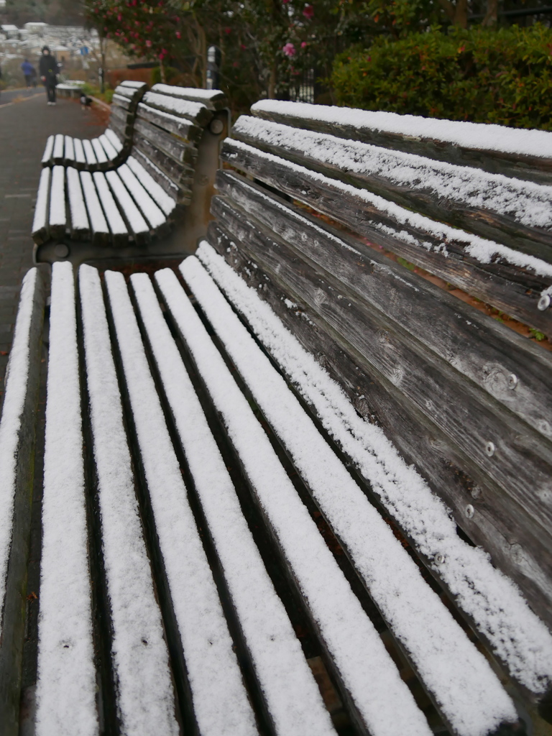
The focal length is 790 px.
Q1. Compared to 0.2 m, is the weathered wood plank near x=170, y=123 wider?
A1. no

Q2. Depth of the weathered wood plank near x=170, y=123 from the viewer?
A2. 4.80 m

